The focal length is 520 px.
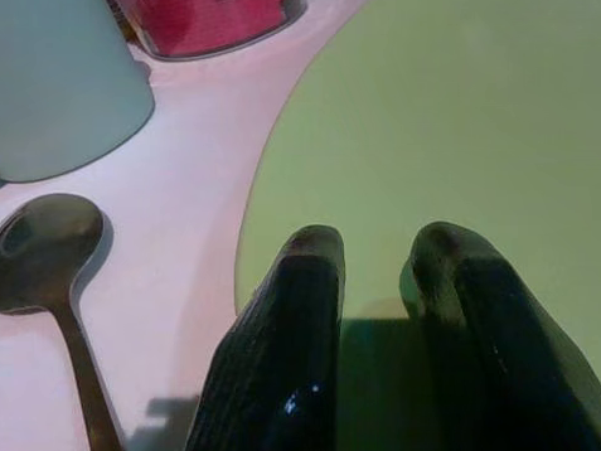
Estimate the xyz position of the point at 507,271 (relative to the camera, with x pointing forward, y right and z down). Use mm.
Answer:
(74, 31, 7)

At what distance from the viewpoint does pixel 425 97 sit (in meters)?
0.148

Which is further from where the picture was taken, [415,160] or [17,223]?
[17,223]

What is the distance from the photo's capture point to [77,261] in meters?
0.164

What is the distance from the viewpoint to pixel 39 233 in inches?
7.16

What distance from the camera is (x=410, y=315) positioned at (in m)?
0.104

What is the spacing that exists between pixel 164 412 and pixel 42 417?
32 millimetres

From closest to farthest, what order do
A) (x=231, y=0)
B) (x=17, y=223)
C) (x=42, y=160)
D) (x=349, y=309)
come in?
(x=349, y=309) → (x=17, y=223) → (x=42, y=160) → (x=231, y=0)

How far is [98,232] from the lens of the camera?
173 millimetres

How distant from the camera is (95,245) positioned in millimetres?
169

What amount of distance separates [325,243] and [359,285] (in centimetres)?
2.6

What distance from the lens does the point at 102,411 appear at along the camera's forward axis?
0.401 ft

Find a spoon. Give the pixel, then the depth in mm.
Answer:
[34,251], 174 mm

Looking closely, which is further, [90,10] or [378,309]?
[90,10]

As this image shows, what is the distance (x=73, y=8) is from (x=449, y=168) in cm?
16.4

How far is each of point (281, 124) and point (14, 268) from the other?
0.097m

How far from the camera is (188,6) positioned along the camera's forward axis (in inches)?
10.81

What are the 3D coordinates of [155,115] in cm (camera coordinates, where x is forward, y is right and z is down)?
(25.0, -7.0, -5.4)
